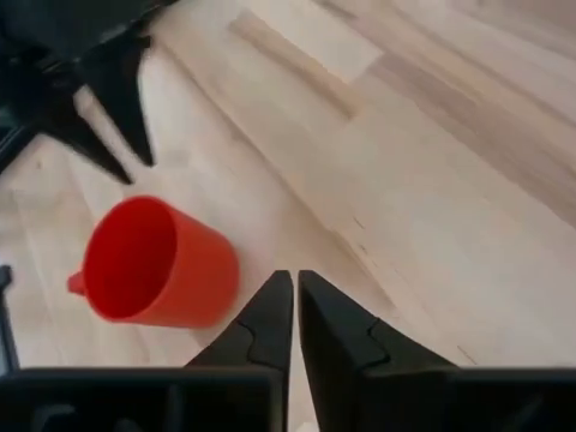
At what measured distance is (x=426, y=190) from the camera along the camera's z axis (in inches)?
11.19

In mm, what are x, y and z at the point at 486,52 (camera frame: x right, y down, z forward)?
(149, -123, 302)

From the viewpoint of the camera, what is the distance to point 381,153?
0.308 m

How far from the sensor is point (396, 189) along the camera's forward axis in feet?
0.961

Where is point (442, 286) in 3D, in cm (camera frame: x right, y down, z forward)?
(9.9, 4.5, 25.9)

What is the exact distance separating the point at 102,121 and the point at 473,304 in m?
0.438

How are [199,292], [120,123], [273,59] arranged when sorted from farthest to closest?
1. [273,59]
2. [199,292]
3. [120,123]

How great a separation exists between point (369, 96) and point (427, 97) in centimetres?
4.6

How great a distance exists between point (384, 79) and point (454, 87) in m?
0.055

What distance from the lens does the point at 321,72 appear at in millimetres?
357

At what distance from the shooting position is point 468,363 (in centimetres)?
23.9

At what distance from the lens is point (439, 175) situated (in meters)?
0.284

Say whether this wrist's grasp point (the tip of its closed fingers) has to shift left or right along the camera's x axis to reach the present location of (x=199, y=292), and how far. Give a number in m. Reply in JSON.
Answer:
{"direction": "left", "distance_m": 0.066}

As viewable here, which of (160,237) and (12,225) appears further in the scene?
(12,225)

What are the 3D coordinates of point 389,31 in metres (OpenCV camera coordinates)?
(0.087, -0.159, 0.343)

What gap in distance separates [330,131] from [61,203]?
330 millimetres

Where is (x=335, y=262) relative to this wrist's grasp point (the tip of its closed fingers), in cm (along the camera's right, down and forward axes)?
(3.0, 1.5, 18.2)

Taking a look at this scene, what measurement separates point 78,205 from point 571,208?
451 mm

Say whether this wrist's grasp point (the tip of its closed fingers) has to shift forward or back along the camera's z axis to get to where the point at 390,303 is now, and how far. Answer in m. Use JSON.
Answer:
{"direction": "forward", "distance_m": 0.158}

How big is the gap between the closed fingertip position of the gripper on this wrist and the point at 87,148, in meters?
0.177

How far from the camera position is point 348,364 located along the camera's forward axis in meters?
0.066

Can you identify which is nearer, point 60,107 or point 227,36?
point 60,107

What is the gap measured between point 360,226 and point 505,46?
0.171 meters

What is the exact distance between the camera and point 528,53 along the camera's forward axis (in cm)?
28.9

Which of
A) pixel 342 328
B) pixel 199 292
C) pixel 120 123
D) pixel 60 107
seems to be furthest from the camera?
pixel 199 292

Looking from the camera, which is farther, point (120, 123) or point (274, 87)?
point (274, 87)

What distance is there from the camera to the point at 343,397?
6.8 cm
